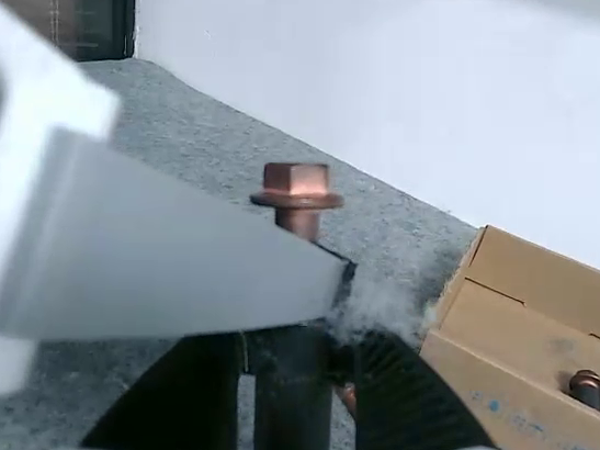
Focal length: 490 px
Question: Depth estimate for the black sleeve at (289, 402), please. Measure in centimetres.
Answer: 10.8 cm

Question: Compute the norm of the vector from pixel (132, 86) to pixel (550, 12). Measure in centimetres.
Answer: 49.5 cm

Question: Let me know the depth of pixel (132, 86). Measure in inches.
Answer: 25.7 in

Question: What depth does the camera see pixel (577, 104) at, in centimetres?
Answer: 39.6 cm

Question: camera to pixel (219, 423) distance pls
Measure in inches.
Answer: 3.5 in

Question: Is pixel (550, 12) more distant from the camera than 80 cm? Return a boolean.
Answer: False

